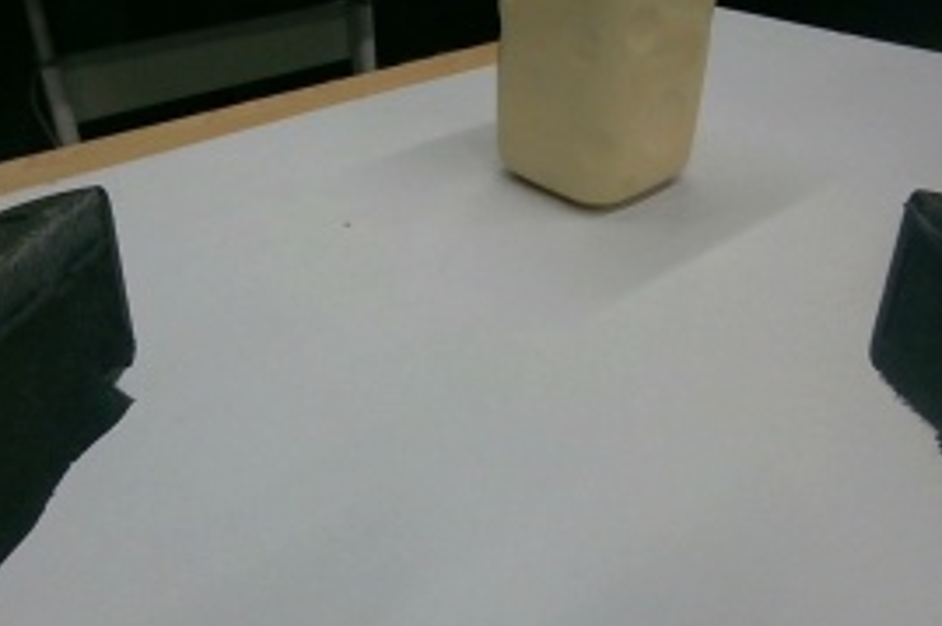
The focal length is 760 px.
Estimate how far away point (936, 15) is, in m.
0.70
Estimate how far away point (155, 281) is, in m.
0.32
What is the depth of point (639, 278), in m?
0.32
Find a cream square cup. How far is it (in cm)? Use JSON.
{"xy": [604, 5], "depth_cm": 31.7}
